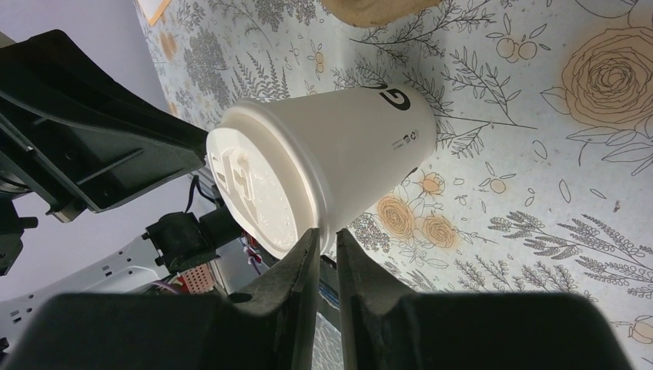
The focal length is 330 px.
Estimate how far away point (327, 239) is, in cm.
15.8
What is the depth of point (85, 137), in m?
0.20
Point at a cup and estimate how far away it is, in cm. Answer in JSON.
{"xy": [311, 154], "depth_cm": 14.4}
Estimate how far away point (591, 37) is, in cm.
13.8
